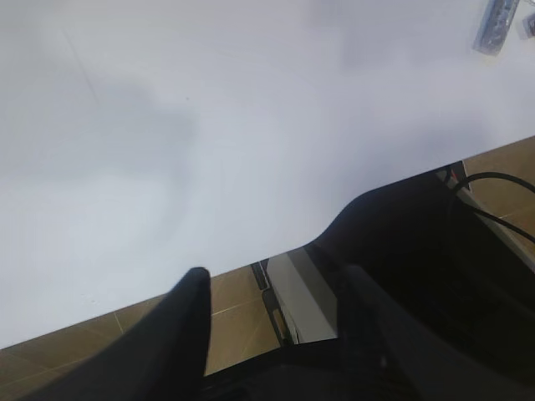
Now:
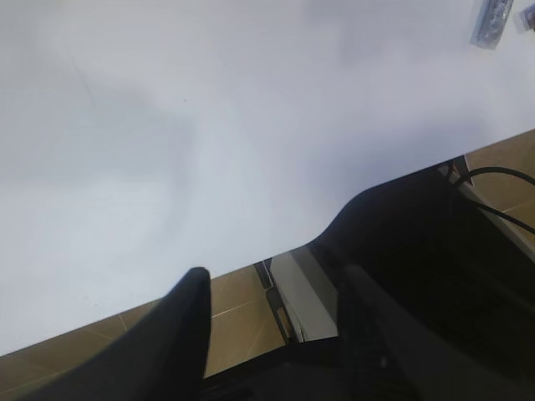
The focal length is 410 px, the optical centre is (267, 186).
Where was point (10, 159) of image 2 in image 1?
[10, 153]
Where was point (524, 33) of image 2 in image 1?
[526, 40]
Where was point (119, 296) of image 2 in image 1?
[116, 293]
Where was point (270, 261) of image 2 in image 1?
[267, 261]
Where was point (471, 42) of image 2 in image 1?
[473, 48]
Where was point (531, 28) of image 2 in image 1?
[533, 36]
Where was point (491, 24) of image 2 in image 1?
[494, 30]
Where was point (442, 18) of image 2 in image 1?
[445, 23]
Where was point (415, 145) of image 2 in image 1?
[415, 149]
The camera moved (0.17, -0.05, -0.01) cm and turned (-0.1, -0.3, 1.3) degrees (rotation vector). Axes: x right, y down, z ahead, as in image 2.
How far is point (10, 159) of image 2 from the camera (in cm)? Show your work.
Match in image 1: (10, 153)
Lens distortion: small
Corrected for the turn = (10, 153) rotated by (0.1, 0.3, -1.3) degrees = (12, 158)
Parallax in x = 12 - 10 = 2 px, too small to triangulate
Depth ≈ 27.7 cm
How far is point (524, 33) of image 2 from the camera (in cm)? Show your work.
Match in image 1: (526, 40)
Lens distortion: small
Corrected for the turn = (526, 40) rotated by (0.1, 0.3, -1.3) degrees = (526, 33)
Parallax in x = 526 - 524 = 2 px, too small to triangulate
Depth ≈ 30.0 cm
